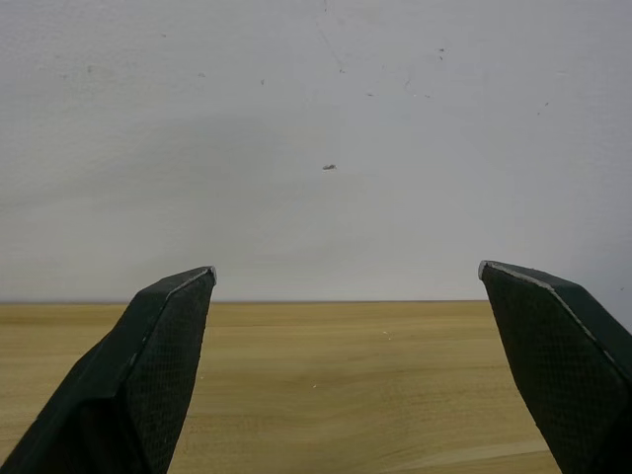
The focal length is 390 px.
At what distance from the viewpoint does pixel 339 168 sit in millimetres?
303

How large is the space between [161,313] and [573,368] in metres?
0.073

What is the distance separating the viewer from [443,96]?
11.30 inches

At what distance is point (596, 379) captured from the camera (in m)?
0.062

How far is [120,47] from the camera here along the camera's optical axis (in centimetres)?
22.3

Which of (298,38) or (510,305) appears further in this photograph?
(298,38)

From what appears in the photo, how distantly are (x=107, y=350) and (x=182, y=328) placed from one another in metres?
0.017

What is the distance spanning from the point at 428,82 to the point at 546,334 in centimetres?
24.7

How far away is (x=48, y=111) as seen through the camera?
0.236m

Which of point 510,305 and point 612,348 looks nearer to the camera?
point 612,348

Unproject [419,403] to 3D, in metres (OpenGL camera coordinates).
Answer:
(0.064, -0.104, -0.245)

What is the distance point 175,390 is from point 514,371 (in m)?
0.073

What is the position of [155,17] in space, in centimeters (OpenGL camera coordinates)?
(-9.4, 12.9, -21.7)

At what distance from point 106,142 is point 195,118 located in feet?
0.204

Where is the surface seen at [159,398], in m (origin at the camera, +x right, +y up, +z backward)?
(-0.028, -0.028, -0.067)

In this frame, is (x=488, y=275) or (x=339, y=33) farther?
(x=339, y=33)

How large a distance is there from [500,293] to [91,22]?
0.821 feet

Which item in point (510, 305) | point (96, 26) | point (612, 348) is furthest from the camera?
point (96, 26)

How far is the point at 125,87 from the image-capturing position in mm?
237

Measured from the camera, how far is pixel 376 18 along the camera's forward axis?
243mm

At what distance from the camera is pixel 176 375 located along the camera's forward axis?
7.4 centimetres

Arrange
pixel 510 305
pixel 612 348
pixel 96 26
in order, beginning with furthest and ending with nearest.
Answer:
pixel 96 26 > pixel 510 305 > pixel 612 348

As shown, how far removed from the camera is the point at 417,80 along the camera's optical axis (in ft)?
0.901
